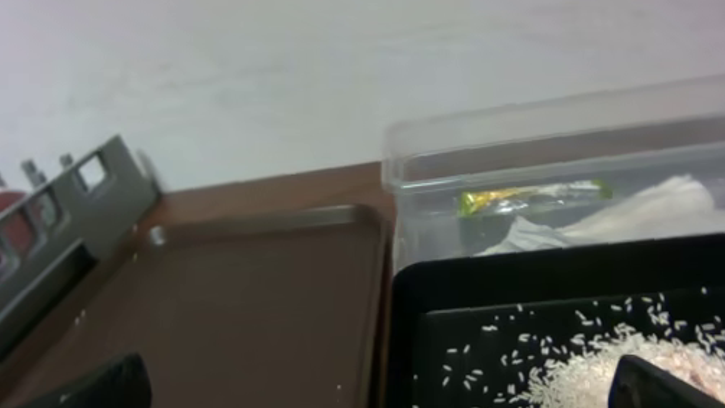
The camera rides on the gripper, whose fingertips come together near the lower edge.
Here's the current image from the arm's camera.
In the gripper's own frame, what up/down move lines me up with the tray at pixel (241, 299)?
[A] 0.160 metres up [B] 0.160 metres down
B
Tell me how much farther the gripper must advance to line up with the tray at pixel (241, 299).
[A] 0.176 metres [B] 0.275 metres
B
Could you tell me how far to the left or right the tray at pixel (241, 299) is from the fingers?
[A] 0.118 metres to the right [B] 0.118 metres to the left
B
